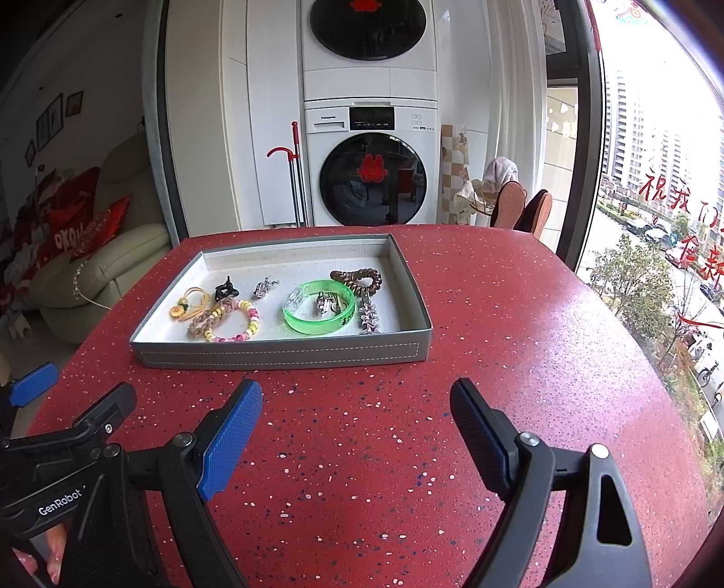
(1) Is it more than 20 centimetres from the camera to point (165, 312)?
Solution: yes
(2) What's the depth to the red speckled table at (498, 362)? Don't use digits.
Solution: twenty-three centimetres
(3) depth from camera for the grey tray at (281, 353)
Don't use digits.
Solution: twenty-two centimetres
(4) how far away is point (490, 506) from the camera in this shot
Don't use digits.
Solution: thirteen centimetres
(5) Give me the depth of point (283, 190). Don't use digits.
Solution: one hundred twenty-four centimetres
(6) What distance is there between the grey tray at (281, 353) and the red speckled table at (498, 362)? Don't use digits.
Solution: nineteen centimetres
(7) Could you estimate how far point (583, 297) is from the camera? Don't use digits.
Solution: thirty centimetres
